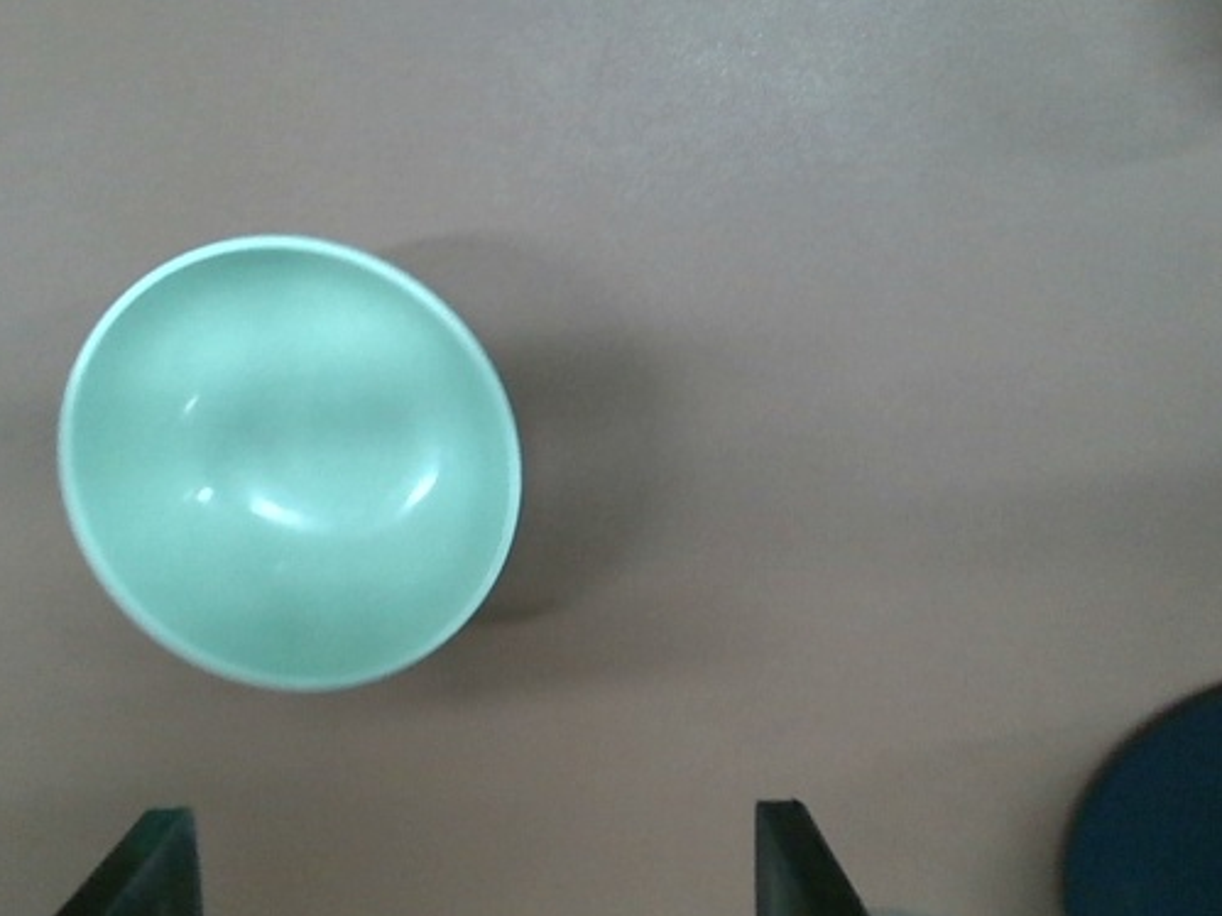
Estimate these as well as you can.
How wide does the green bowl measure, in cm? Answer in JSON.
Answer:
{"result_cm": 13.9}
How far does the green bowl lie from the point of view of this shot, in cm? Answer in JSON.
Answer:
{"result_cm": 32.6}
